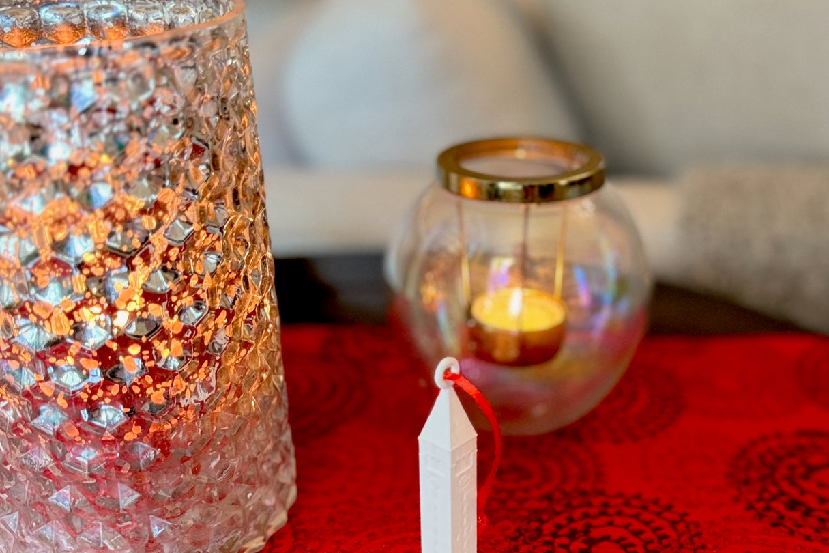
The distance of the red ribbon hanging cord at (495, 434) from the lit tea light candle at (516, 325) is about nine centimetres.
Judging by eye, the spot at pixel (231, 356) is fifty centimetres from the camera.
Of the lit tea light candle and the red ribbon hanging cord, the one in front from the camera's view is the red ribbon hanging cord.
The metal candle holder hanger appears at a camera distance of sixty centimetres.
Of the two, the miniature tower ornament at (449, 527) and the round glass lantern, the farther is the round glass lantern.
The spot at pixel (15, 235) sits forty-five centimetres from the camera.
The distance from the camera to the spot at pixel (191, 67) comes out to forty-five centimetres.
